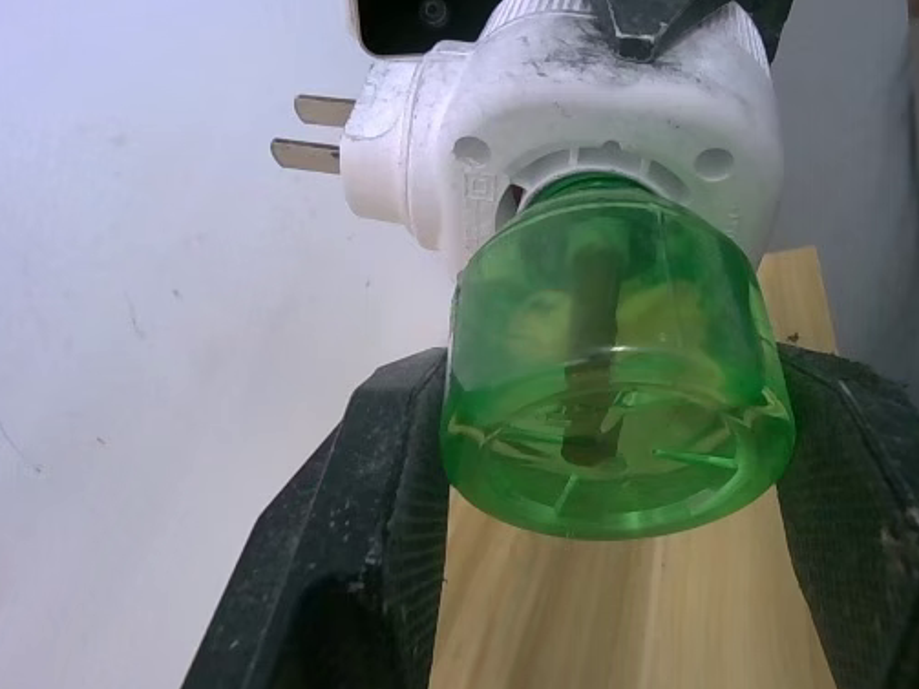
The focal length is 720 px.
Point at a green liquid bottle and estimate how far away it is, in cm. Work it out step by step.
Pixel: (616, 404)
Edges: (450, 356), (777, 356)
Apparent size = 777 − 450 = 327 px
Actual size ≈ 3.8 cm
Distance from the camera = focal length × actual size / apparent size = 720 × 3.8 / 327 = 8.4 cm
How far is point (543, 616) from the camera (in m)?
0.337
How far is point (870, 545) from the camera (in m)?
0.066
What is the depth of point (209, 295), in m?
0.440
